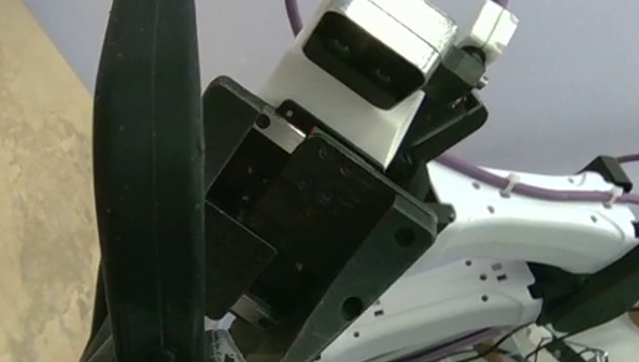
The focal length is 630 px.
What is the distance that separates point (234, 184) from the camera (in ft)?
0.848

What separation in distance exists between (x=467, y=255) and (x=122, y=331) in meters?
0.391

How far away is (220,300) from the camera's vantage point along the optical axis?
26.9 centimetres

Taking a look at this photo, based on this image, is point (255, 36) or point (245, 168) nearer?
point (245, 168)

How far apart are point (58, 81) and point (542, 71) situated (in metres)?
0.538

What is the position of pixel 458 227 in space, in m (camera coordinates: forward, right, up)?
(0.410, 0.084, -0.029)

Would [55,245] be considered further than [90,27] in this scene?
No

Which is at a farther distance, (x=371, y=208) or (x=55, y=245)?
(x=55, y=245)

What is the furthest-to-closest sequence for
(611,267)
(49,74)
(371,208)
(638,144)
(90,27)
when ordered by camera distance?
(638,144) → (90,27) → (49,74) → (611,267) → (371,208)

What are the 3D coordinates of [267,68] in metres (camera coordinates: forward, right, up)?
(0.759, -0.064, 0.131)

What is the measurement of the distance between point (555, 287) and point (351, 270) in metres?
0.344

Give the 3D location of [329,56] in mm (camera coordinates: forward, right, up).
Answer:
(239, 2, 45)

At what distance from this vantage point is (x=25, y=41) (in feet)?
2.166

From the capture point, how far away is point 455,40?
0.783ft

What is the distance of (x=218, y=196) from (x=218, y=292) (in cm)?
4.1

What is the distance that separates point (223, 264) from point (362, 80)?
92 millimetres

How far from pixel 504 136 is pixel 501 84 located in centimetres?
6.3

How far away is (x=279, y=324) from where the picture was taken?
0.259 m

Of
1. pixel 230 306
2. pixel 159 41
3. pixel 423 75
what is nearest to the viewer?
pixel 159 41

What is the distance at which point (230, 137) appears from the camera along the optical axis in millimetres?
234

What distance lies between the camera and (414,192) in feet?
1.205

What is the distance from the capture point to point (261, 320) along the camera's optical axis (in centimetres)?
27.3

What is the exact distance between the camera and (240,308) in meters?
0.276
